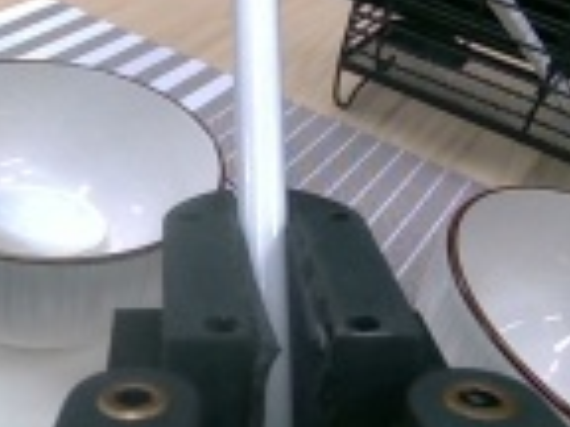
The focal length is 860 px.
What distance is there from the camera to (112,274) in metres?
0.235

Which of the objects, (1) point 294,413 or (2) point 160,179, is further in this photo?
(2) point 160,179

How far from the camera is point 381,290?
8.5cm

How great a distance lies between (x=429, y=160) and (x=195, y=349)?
404mm

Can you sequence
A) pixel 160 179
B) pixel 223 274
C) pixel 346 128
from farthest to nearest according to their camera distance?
pixel 346 128 → pixel 160 179 → pixel 223 274

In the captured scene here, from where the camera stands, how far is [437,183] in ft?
1.479

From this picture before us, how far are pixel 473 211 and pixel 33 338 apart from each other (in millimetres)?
131

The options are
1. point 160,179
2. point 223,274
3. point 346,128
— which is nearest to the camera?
point 223,274

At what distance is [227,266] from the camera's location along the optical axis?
9.0cm

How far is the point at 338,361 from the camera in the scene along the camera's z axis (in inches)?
3.05

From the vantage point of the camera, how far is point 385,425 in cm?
8.0

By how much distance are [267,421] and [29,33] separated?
44.5 cm

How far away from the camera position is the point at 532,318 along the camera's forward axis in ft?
0.914

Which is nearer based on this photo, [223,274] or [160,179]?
[223,274]

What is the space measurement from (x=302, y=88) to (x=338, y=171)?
0.288 feet

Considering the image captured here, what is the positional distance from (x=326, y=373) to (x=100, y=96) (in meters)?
0.254

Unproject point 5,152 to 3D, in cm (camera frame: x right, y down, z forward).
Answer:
(-10.3, -2.3, 30.7)

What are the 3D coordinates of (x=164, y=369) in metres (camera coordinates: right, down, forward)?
(-0.011, 0.014, 0.076)

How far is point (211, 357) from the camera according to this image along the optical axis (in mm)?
77

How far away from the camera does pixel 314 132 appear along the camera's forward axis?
467 mm

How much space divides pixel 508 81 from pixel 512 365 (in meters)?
0.367

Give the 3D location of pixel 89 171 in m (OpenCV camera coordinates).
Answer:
(-0.074, -0.016, 0.317)

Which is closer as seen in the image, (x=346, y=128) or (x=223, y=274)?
(x=223, y=274)
